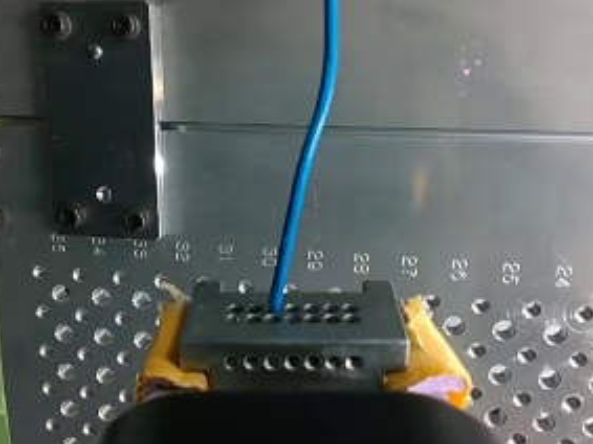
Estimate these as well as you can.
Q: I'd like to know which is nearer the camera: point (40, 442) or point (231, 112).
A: point (231, 112)
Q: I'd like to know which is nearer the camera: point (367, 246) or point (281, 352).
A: point (281, 352)
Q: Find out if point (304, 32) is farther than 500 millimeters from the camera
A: no
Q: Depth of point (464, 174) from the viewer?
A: 253 millimeters
